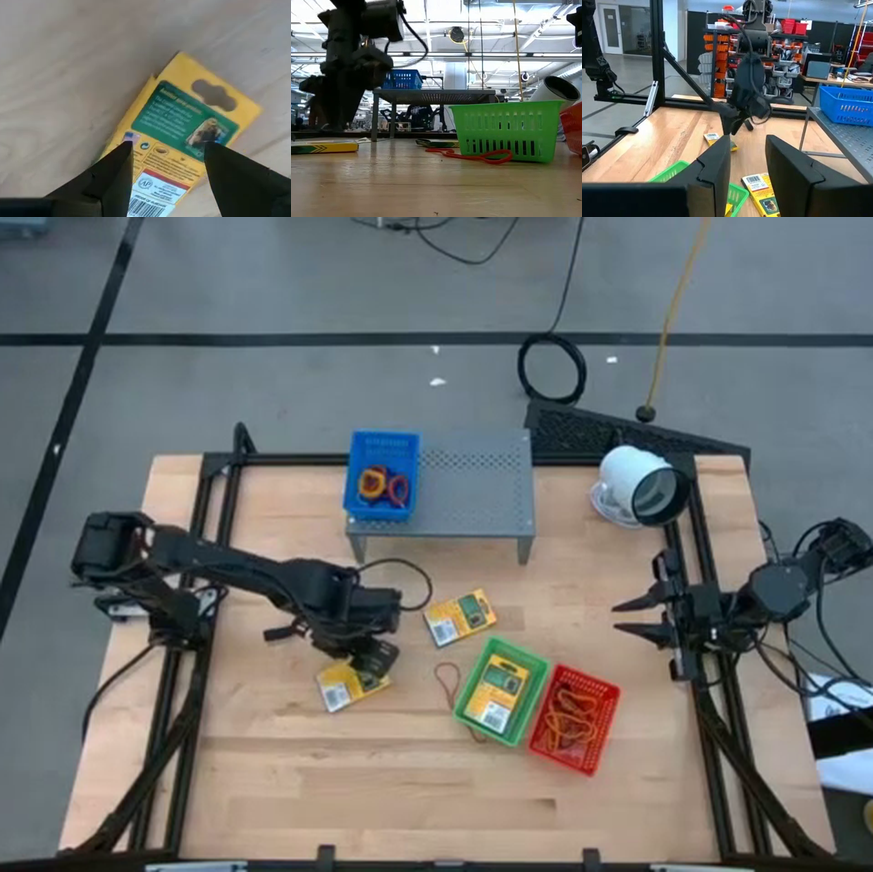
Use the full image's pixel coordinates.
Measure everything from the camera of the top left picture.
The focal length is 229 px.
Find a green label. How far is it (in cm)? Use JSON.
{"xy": [182, 114], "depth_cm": 13.0}
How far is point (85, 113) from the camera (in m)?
0.129
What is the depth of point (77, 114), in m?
0.129
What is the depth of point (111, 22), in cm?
11.0
